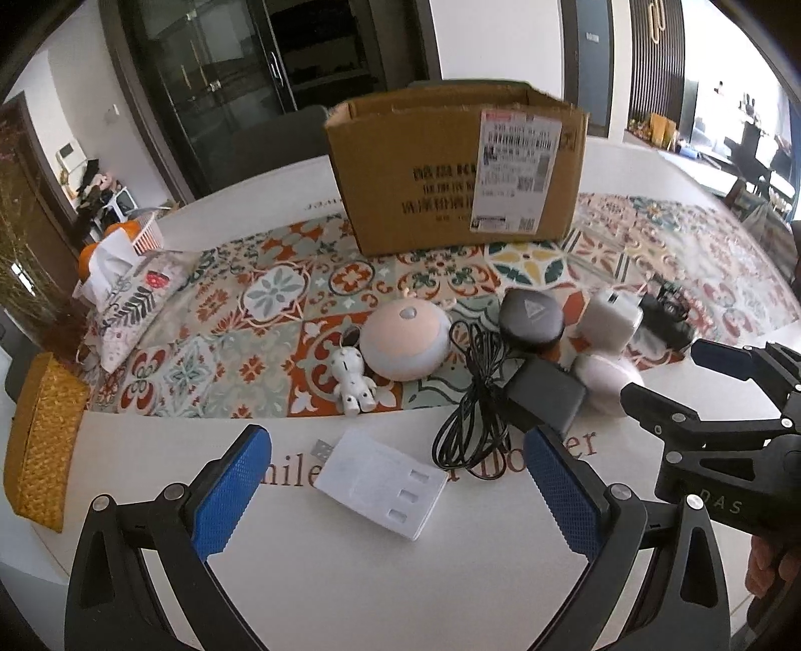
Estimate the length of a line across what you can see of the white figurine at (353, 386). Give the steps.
Actual size ≈ 4.9 cm
Endpoints: (336, 350), (365, 411)
Size in pixels = √((365 - 336)² + (411 - 350)²) = 68 px
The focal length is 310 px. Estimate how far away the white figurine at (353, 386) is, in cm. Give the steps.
Depth = focal length · actual size / size in pixels = 310 · 4.9 / 68 = 22.3 cm
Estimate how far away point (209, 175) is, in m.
1.373
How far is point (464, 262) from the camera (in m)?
0.299
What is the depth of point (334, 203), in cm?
42.2
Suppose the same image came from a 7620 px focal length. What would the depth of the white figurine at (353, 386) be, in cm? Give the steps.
Depth = focal length · actual size / size in pixels = 7620 · 4.9 / 68 = 549.1 cm
